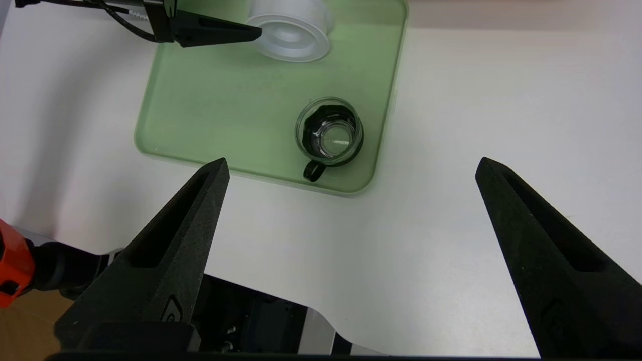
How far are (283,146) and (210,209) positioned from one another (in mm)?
340

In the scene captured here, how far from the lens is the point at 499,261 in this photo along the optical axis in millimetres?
344

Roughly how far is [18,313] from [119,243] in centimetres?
174.7

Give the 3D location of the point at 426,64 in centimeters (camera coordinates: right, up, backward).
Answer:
(13.0, 14.3, -39.9)

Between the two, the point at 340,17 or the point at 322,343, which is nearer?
the point at 322,343

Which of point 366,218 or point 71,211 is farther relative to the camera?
point 71,211

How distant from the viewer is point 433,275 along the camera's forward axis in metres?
0.36

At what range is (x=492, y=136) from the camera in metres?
0.36

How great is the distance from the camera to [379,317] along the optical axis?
0.37m

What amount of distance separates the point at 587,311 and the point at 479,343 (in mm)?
329

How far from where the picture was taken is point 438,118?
385 millimetres

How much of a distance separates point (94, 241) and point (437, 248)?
513mm

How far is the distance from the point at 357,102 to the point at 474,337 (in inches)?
11.78

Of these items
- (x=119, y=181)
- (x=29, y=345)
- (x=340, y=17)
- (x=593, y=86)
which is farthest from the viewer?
(x=29, y=345)

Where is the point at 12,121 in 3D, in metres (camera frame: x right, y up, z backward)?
(-0.582, 0.112, -0.614)

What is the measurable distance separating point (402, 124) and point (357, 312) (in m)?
0.23

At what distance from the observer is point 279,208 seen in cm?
42.8

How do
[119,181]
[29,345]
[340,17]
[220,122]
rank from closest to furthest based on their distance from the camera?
[340,17], [220,122], [119,181], [29,345]

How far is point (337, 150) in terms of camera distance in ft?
1.35

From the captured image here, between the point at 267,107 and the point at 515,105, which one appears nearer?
the point at 515,105

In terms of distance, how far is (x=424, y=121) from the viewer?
0.39 metres

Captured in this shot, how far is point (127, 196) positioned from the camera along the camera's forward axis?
0.51 meters

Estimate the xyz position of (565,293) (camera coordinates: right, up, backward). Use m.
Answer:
(0.055, -0.025, -0.072)
